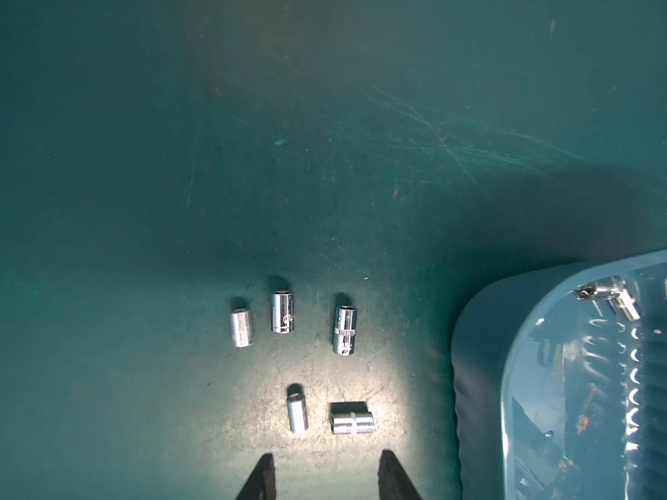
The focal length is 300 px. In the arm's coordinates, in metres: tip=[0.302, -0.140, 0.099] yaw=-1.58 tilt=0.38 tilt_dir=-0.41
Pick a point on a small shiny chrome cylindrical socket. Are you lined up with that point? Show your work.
Small shiny chrome cylindrical socket: at (345, 313)
Where the gripper would land: (307, 345)
Error right in the picture ≈ 0.021 m
Error up in the picture ≈ 0.020 m
Picture right, in the arm's axes = (cos(yaw), sin(yaw)) = (cos(-1.58), sin(-1.58)) = (-0.009, -1.000)
Picture up, in the arm's axes = (-sin(yaw), cos(yaw)) = (1.000, -0.009)
Move = error right × picture right + error up × picture up = 0.021 × (-0.009, -1.000) + 0.020 × (1.000, -0.009) = (0.020, -0.021) m
Target = tip + move = (0.302, -0.140) + (0.020, -0.021) = (0.322, -0.161) m
Length of the move = √(0.020² + (-0.021)²) = 0.029 m
Lined up (within 0.02 m)? 0.029 ≥ 0.02, so no
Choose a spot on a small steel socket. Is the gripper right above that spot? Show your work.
Small steel socket: at (241, 317)
Where the gripper would land: (307, 345)
Error right in the picture ≈ -0.037 m
Error up in the picture ≈ 0.020 m
Picture right, in the arm's axes = (cos(yaw), sin(yaw)) = (cos(-1.58), sin(-1.58)) = (-0.009, -1.000)
Picture up, in the arm's axes = (-sin(yaw), cos(yaw)) = (1.000, -0.009)
Move = error right × picture right + error up × picture up = -0.037 × (-0.009, -1.000) + 0.020 × (1.000, -0.009) = (0.020, 0.037) m
Target = tip + move = (0.302, -0.140) + (0.020, 0.037) = (0.322, -0.103) m
Length of the move = √(0.020² + 0.037²) = 0.042 m
Lined up (within 0.02 m)? 0.042 ≥ 0.02, so no
